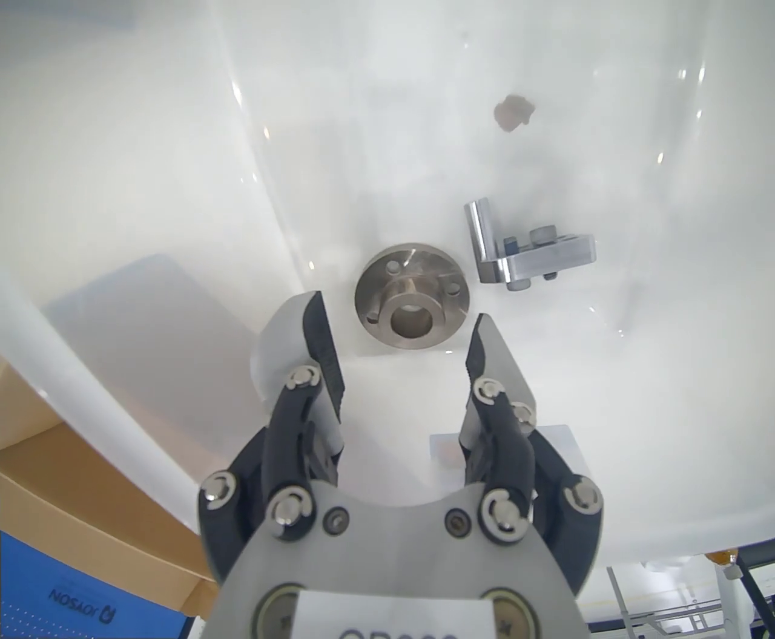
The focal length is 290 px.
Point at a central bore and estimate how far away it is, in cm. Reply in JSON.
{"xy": [410, 310], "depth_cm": 13.5}
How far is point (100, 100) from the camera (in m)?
0.100
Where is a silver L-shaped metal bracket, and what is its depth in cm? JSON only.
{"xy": [527, 254], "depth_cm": 11.1}
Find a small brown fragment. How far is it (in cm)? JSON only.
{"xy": [513, 111], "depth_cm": 9.9}
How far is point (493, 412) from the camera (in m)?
0.083
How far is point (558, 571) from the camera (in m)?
0.051
